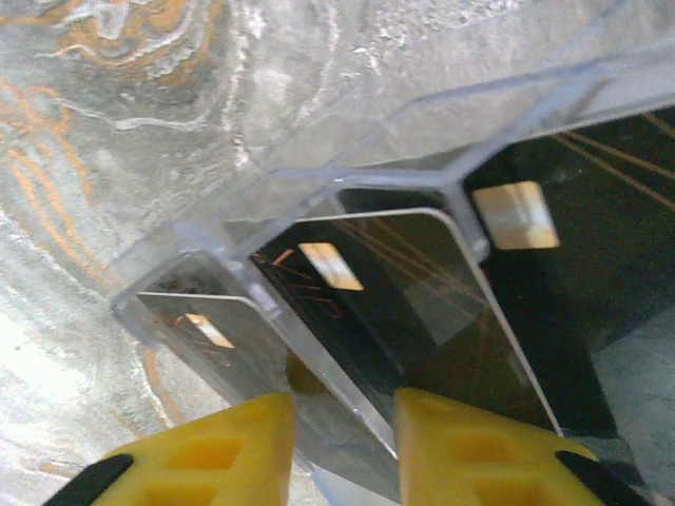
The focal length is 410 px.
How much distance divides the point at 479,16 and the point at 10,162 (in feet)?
0.417

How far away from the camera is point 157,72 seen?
3.71 inches

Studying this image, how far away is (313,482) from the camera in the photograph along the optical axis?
145 mm

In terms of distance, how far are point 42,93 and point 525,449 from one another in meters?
0.116

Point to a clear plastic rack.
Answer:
(348, 179)

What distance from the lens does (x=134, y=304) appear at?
0.104 metres

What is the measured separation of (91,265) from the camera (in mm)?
100

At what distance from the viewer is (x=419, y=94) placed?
12.0 cm

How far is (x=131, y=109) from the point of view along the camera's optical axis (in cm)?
9.4

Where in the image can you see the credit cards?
(411,306)

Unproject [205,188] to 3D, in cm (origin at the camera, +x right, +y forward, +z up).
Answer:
(-3.4, 10.5, 1.7)

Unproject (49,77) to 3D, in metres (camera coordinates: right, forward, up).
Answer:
(-0.062, 0.087, 0.038)

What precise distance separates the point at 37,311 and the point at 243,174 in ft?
0.197

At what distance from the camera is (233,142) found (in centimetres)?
10.5

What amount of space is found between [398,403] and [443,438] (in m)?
0.017

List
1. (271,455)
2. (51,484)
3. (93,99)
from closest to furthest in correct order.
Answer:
(271,455) < (93,99) < (51,484)

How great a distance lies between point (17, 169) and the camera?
0.294ft

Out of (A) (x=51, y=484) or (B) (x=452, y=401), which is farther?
(A) (x=51, y=484)

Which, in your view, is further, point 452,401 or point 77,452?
point 77,452
